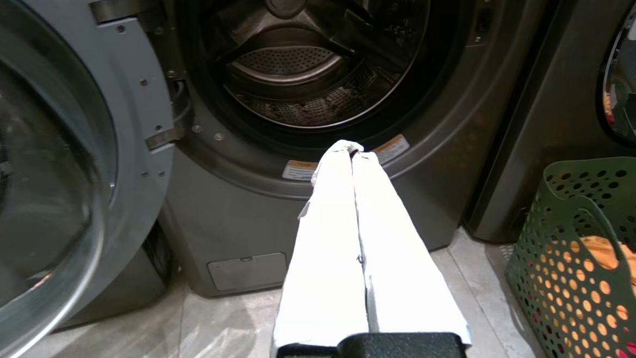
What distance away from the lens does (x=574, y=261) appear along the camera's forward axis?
0.591 meters

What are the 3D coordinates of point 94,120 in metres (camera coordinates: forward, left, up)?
(0.392, 0.249, 0.066)

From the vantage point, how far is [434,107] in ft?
2.096

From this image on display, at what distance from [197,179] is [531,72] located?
0.623 metres

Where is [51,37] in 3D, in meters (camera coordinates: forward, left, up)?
(0.334, 0.253, 0.135)

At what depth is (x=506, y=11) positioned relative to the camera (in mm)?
549

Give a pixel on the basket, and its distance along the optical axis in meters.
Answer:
(574, 263), 0.592 meters

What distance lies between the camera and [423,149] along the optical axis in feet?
2.217

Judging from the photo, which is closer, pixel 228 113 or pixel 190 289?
pixel 228 113

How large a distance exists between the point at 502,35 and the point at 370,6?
0.545 m

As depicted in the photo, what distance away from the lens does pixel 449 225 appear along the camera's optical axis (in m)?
0.850

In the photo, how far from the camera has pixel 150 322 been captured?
0.787 meters

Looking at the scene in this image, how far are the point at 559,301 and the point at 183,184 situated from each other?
0.699 meters

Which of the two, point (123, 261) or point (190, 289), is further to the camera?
point (190, 289)

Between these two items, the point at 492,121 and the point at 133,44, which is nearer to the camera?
the point at 133,44

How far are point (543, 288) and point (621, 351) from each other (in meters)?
0.178

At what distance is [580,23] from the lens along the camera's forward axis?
0.558 meters

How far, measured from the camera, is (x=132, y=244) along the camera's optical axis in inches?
19.45
